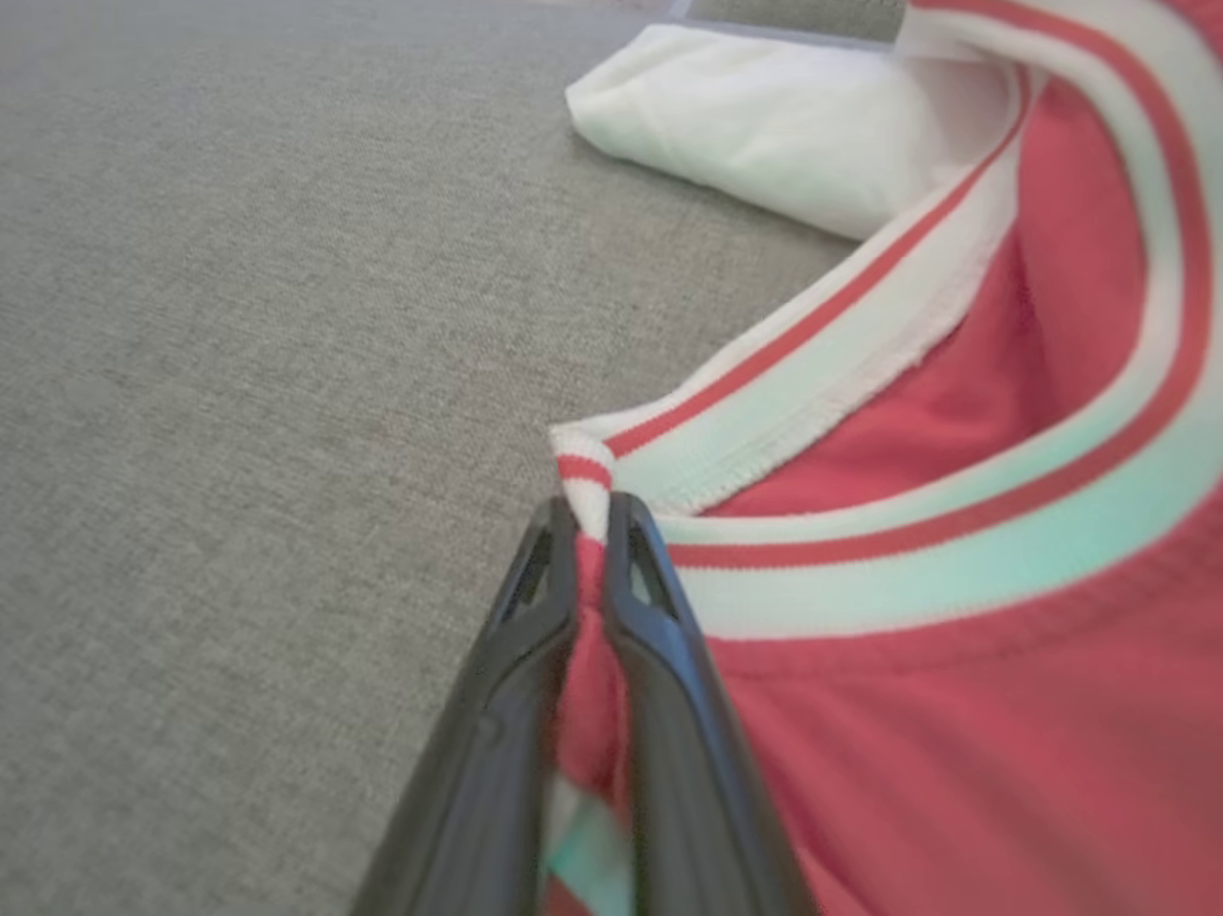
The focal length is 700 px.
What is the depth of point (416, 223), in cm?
15.9
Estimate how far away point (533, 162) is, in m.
0.17
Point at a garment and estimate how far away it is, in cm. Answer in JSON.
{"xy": [1064, 487], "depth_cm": 9.4}
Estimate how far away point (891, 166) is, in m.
0.13
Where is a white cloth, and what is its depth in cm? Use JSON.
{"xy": [824, 129], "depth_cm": 14.0}
